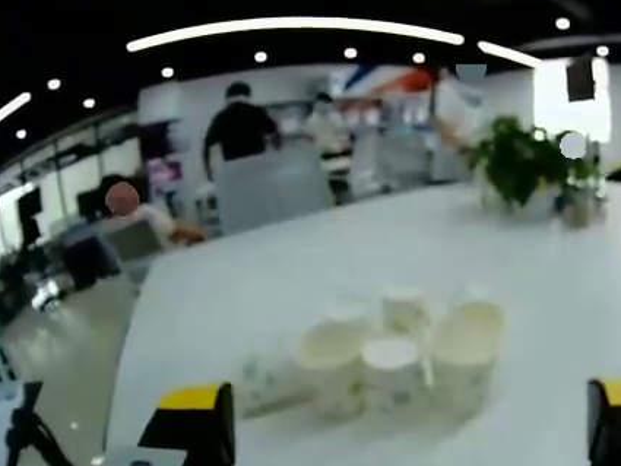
> What depth does the camera see the green plant at x=525, y=159 at?
A. 46.2 inches
B. 24.9 inches
B
> farther from camera: the white table at x=591, y=288 or the paper cups at x=395, y=352?
A. the paper cups
B. the white table
B
> How far back from the lens is the point at x=602, y=289?
A. 6.1 inches
B. 29.2 inches
C. 13.4 inches
C
